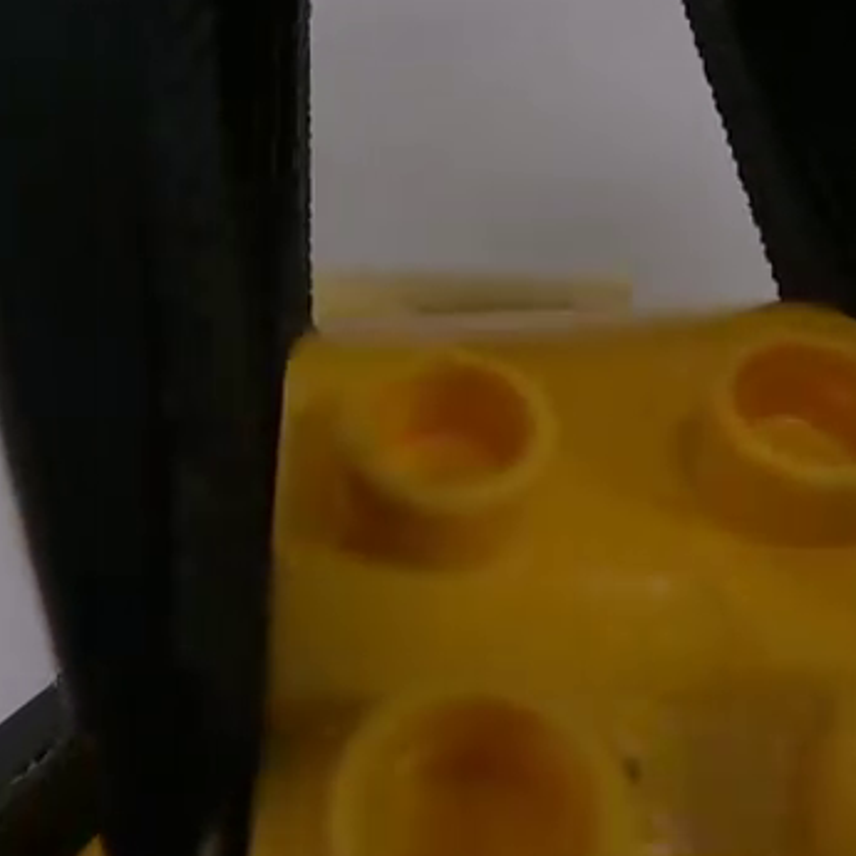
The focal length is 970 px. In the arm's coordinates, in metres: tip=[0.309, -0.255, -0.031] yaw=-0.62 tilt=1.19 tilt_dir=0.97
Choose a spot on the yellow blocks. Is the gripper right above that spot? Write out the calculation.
Yellow blocks: pixel (663, 611)
Where the gripper would land: (440, 698)
Offset right in the picture ≈ 0.013 m
Offset up in the picture ≈ -0.017 m (measured in the arm's xy plane; from this camera angle, the point appears above the landing spot)
Picture right, in the arm's axes = (cos(yaw), sin(yaw)) = (cos(-0.62), sin(-0.62)) = (0.814, -0.581)
Picture up, in the arm's axes = (-sin(yaw), cos(yaw)) = (0.581, 0.814)
Move = offset right * picture right + offset up * picture up = 0.013 * (0.814, -0.581) + (-0.017) * (0.581, 0.814) = (0.001, -0.021) m
Goal = tip + move = (0.309, -0.255) + (0.001, -0.021) = (0.310, -0.276) m
Length of the move = sqrt(0.001^2 + (-0.021)^2) = 0.021 m
Lined up (within 0.02 m)? 0.021 >= 0.02, so no
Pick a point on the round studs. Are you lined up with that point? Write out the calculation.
Round studs: pixel (815, 408)
Where the gripper would land: (440, 698)
Offset right in the picture ≈ 0.022 m
Offset up in the picture ≈ -0.005 m (measured in the arm's xy plane; from this camera angle, the point appears above the landing spot)
Picture right, in the arm's axes = (cos(yaw), sin(yaw)) = (cos(-0.62), sin(-0.62)) = (0.814, -0.581)
Picture up, in the arm's axes = (-sin(yaw), cos(yaw)) = (0.581, 0.814)
Move = offset right * picture right + offset up * picture up = 0.022 * (0.814, -0.581) + (-0.005) * (0.581, 0.814) = (0.015, -0.017) m
Goal = tip + move = (0.309, -0.255) + (0.015, -0.017) = (0.324, -0.272) m
Length of the move = sqrt(0.015^2 + (-0.017)^2) = 0.023 m
Lined up (within 0.02 m)? 0.023 >= 0.02, so no
